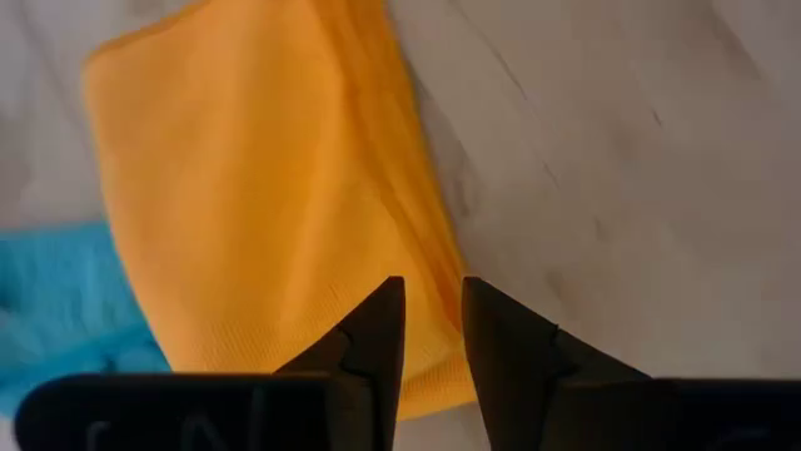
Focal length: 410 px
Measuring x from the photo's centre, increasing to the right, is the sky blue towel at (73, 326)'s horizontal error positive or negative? Negative
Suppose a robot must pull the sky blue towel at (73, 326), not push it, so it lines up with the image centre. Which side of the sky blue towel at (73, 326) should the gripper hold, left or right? Right
